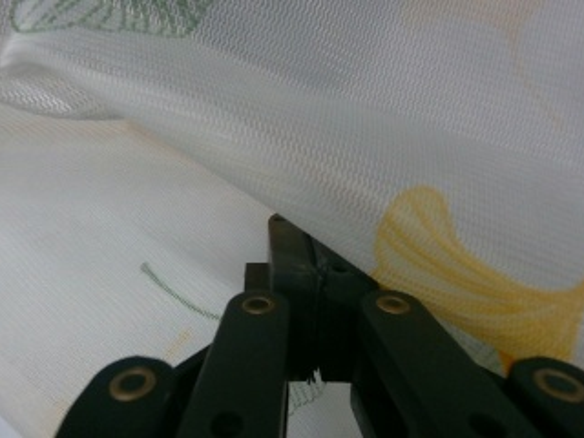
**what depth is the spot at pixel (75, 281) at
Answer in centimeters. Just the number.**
12.4

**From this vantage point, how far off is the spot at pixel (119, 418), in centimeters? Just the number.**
4.5

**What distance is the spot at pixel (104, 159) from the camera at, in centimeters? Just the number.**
11.6

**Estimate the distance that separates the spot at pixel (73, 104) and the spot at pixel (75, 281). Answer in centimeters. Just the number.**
5.7

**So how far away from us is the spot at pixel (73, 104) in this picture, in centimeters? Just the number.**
10.0

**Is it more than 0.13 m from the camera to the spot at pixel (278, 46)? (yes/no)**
No.

